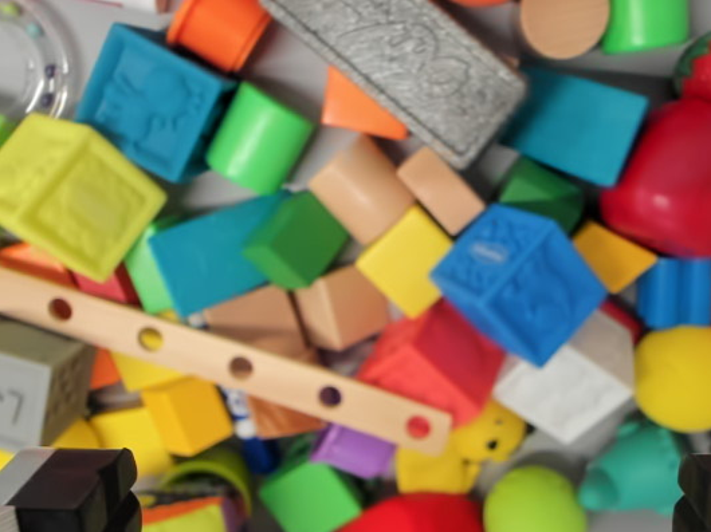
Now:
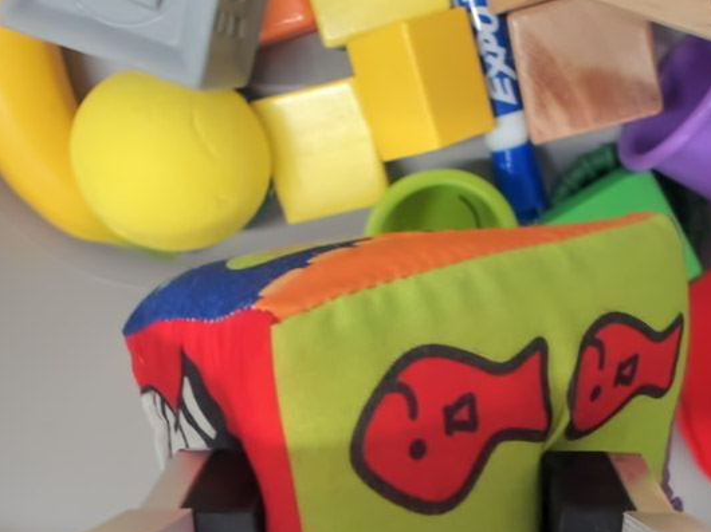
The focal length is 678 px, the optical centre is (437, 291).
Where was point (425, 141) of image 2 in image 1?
[184, 450]
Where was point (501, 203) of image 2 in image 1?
[235, 477]
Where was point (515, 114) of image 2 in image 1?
[248, 421]
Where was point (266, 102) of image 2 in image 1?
[97, 420]
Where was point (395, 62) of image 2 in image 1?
[163, 409]
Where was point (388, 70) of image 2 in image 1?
[161, 411]
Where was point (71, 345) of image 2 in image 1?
out of view
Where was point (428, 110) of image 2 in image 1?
[183, 435]
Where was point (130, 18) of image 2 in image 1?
out of view
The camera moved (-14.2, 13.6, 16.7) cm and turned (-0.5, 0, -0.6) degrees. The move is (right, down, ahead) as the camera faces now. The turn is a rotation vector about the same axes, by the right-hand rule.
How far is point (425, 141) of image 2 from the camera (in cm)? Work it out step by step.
Match in image 1: (184, 450)
Lens distortion: small
Corrected for the turn = (184, 450) rotated by (0.5, 0, 0.6) degrees = (183, 441)
Disparity in y = 441 - 141 = 300 px
Pixels from centre = 441 - 291 = 150 px
Depth = (focal length * move down - pixels from centre * move ahead) / disparity = (678 * 13.6 - 150 * 16.7) / 300 = (9220.8 - 2505) / 300 = 6715.8 / 300 = 22.4 cm
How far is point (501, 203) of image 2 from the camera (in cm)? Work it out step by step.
Match in image 1: (235, 477)
Lens distortion: small
Corrected for the turn = (235, 477) rotated by (0.5, 0, 0.6) degrees = (234, 469)
Disparity in x = 234 - 501 = -267 px
Pixels from centre = 234 - 437 = -203 px
Depth = (focal length * move right - pixels from centre * move ahead) / disparity = (678 * (-14.2) - (-203) * 16.7) / (-267) = (-9627.6 - (-3390.1)) / (-267) = -6237.5 / (-267) = 23.4 cm
